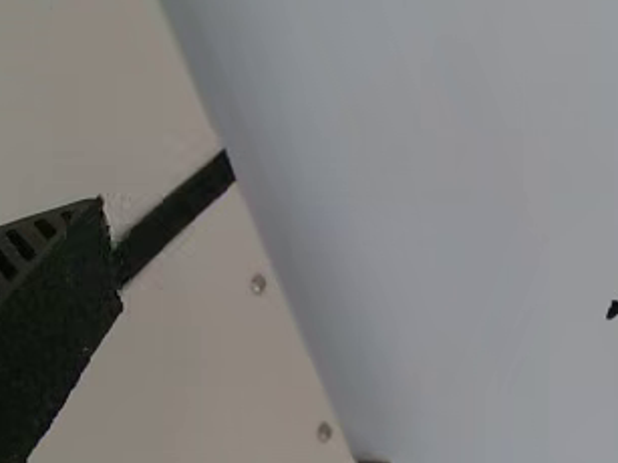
How much distance separates the camera from the spot at pixel x=9, y=53?
a. 32 in
b. 16 in
c. 12 in
d. 23 in
=> b
From where this photo was taken, how far away is the spot at pixel x=353, y=349?
a. 26 in
b. 13 in
c. 7 in
=> a
What's the camera's distance to the spot at pixel x=248, y=83?
a. 22 in
b. 44 in
=> a
What distance is the spot at pixel x=268, y=149 from the camera at?
a. 23 in
b. 42 in
=> a
What's the camera depth reading for the spot at pixel x=411, y=101?
a. 91 in
b. 20 in
c. 43 in
=> b
Does the spot at pixel x=214, y=327 lie beyond 40 in of the camera?
a. No
b. Yes
=> a
Where along the depth axis is the spot at pixel x=115, y=415, counting from the camera?
a. 18 in
b. 11 in
=> a
Quick check: how far is the spot at pixel x=214, y=327 from the spot at pixel x=248, y=83?
a. 31 in
b. 7 in
c. 11 in
d. 18 in
=> b
